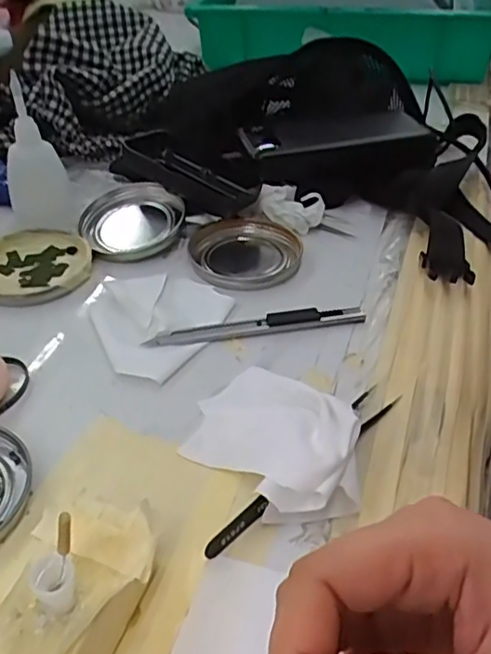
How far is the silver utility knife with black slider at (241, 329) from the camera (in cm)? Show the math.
Opposite edges: (147, 340), (366, 313)
True size ≈ 13.3 cm
Size in pixels = sqrt((366 - 147)^2 + (340 - 313)^2) = 221 px
Focal length ≈ 620 px
Depth = focal length * true size / size in pixels = 620 * 13.3 / 221 = 37.3 cm
